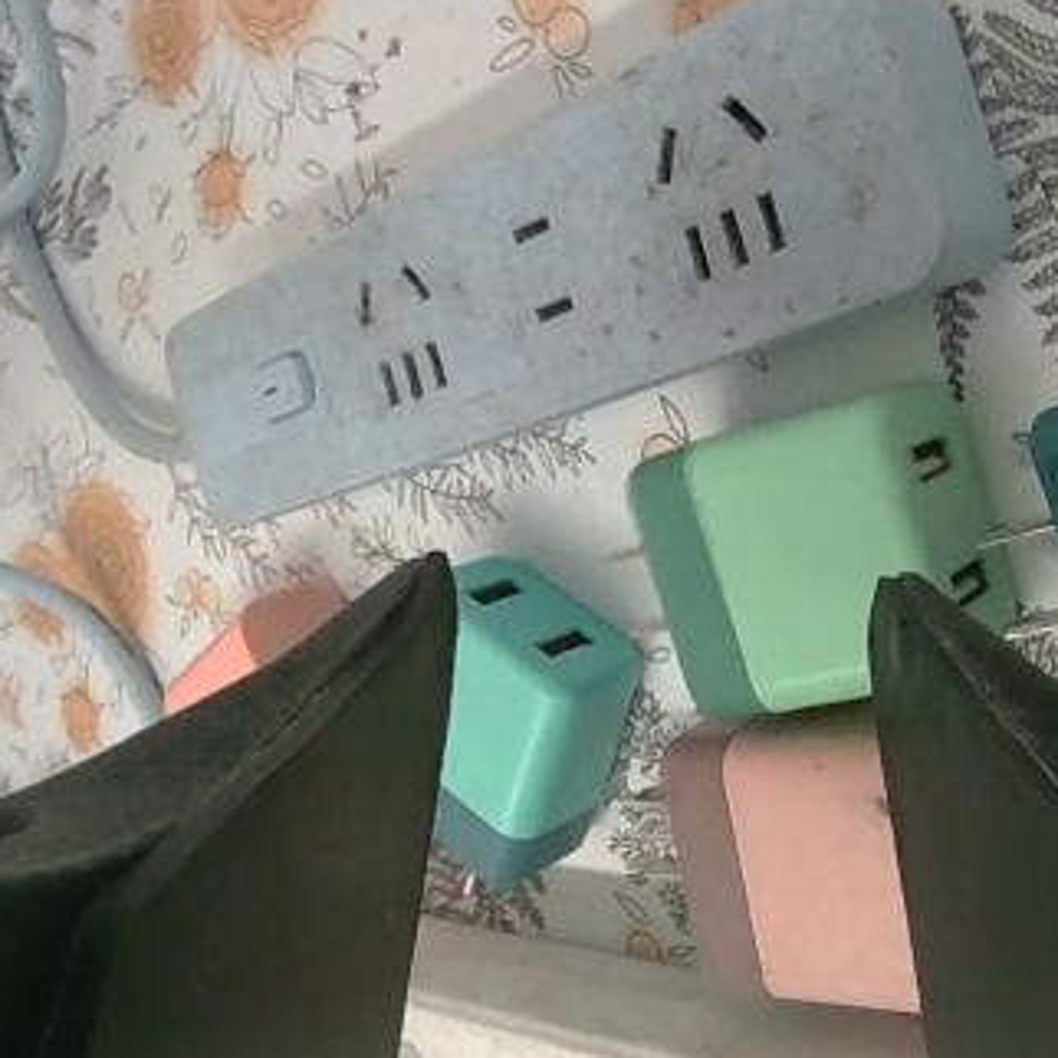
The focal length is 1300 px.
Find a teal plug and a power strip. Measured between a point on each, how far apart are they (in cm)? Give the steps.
Teal plug: pixel (543, 678), depth ≈ 21.8 cm
Power strip: pixel (790, 169), depth ≈ 16.9 cm
Difference in the image plane ≈ 8.5 cm
Depth difference = 21.8 − 16.9 = 4.9 cm
Total distance = √(difference in the image plane² + depth difference²) = √(8.5² + 4.9²) = 9.8 cm
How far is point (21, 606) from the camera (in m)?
0.383
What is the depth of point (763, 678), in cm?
18.5
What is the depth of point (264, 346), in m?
0.244
